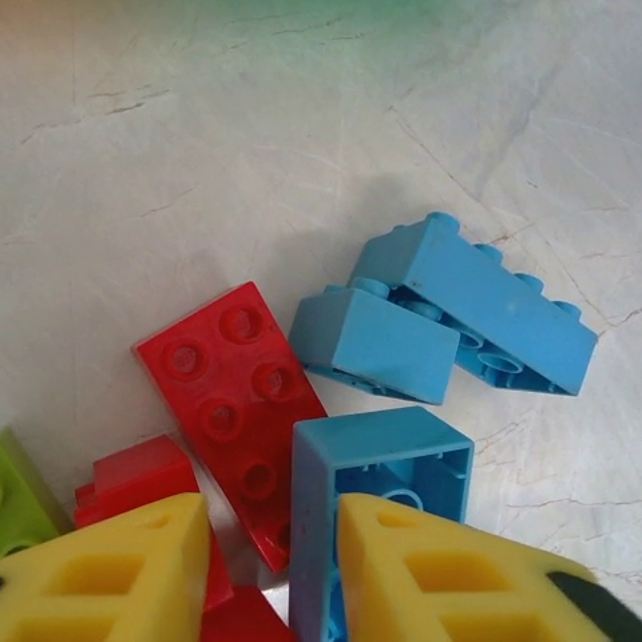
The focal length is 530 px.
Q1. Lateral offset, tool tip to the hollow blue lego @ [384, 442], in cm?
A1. right 2.1 centimeters

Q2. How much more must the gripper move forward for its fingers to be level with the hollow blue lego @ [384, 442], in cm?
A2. 1.2 centimeters

